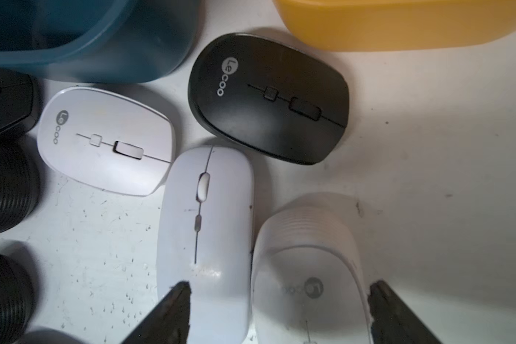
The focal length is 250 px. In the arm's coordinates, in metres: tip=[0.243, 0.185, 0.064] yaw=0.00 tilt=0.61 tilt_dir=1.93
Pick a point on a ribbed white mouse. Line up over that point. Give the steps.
Ribbed white mouse: at (308, 279)
Where the gripper would land: (294, 272)
Gap right in the image ≈ 0.006 m
Gap up in the image ≈ -0.002 m
Image right, in the arm's axes = (cos(yaw), sin(yaw)) = (cos(0.00), sin(0.00)) = (1.000, 0.000)
Image up, in the arm's axes = (-sin(yaw), cos(yaw)) = (0.000, 1.000)
Move = gap right × image right + gap up × image up = 0.006 × (1.000, 0.000) + (-0.002) × (0.000, 1.000) = (0.006, -0.002) m
Goal = tip + move = (0.243, 0.185) + (0.006, -0.002) = (0.249, 0.183) m
Distance to move = √(0.006² + (-0.002)²) = 0.006 m
Lined up already (within 0.02 m)? 0.006 < 0.02, so yes
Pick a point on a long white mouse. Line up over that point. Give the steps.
Long white mouse: at (204, 234)
Where the gripper would land: (294, 272)
Gap right in the image ≈ -0.050 m
Gap up in the image ≈ 0.013 m
Image right, in the arm's axes = (cos(yaw), sin(yaw)) = (cos(0.00), sin(0.00)) = (1.000, 0.000)
Image up, in the arm's axes = (-sin(yaw), cos(yaw)) = (0.000, 1.000)
Move = gap right × image right + gap up × image up = -0.050 × (1.000, 0.000) + 0.013 × (0.000, 1.000) = (-0.050, 0.013) m
Goal = tip + move = (0.243, 0.185) + (-0.050, 0.013) = (0.193, 0.198) m
Distance to move = √((-0.050)² + 0.013²) = 0.052 m
Lined up already (within 0.02 m)? 0.052 ≥ 0.02, so no
